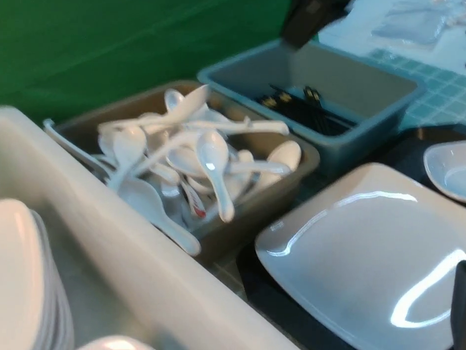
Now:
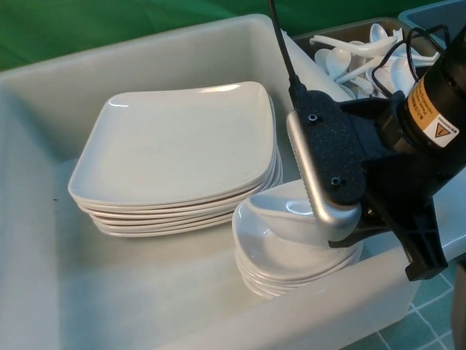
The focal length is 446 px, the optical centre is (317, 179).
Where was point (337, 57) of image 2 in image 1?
[129, 139]
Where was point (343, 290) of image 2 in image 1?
out of view
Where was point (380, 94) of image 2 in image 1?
[191, 180]
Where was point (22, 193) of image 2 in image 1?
out of view
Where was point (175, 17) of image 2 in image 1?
out of view
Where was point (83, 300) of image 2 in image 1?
out of view
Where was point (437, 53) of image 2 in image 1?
[246, 117]
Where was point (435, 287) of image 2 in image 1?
out of view
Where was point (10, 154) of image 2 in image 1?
out of view
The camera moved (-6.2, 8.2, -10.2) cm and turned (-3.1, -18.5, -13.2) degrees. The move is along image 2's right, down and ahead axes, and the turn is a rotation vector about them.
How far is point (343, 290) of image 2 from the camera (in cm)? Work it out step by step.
Match in image 1: out of view, so can't triangulate
Depth ≈ 33.9 cm
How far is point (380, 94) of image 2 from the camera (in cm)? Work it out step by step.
Match in image 1: (191, 180)
Lens distortion: small
Corrected for the turn = (191, 180) rotated by (3.1, 18.5, 13.2) degrees = (343, 145)
Disparity in y = 145 - 94 = 51 px
Pixels from centre = 145 - 179 = -34 px
Depth = (focal length × move down - pixels from centre × move ahead) / disparity = (446 × 8.2 - (-34) × (-10.2)) / 51 = (3657.2 - 346.8) / 51 = 3310.4 / 51 = 64.9 cm
